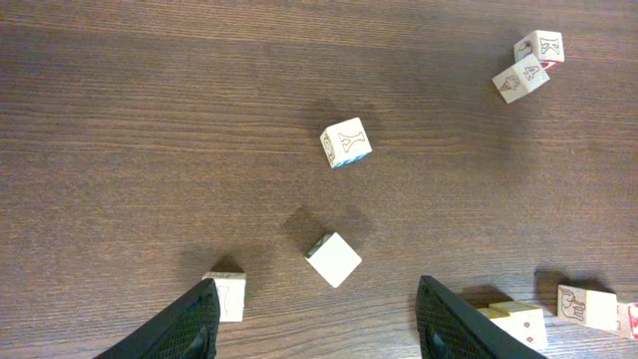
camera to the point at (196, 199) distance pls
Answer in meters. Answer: 0.264 m from the camera.
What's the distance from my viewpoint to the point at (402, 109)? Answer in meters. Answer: 0.308 m, roughly.
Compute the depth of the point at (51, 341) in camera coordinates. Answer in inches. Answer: 9.2 in from the camera.
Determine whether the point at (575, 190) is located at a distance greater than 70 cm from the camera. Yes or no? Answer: No.
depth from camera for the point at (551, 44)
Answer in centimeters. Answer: 31.0 cm.
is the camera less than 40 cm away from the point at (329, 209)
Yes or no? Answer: Yes.
